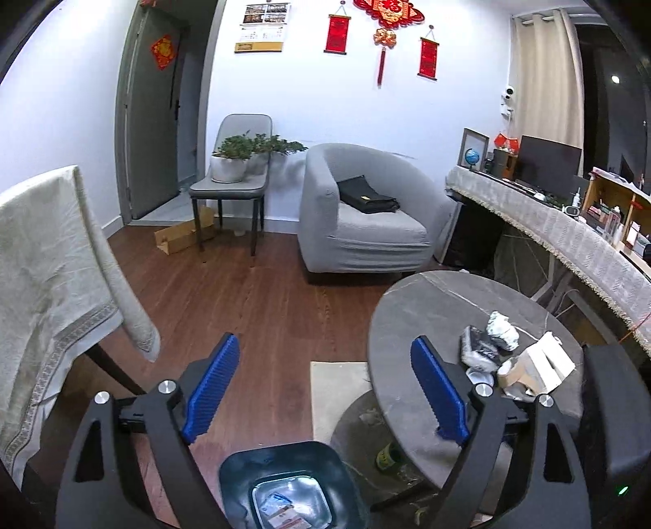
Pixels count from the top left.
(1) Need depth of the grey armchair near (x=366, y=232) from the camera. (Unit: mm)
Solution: About 1105 mm from the camera.
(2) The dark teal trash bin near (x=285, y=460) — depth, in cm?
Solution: Around 43 cm.
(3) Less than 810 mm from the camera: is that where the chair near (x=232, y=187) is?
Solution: No
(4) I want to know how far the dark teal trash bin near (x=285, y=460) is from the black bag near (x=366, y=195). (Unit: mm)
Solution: Just about 1235 mm.
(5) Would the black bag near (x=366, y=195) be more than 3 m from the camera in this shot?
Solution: No
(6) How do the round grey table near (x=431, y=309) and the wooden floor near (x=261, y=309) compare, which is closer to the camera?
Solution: The round grey table, it seems.
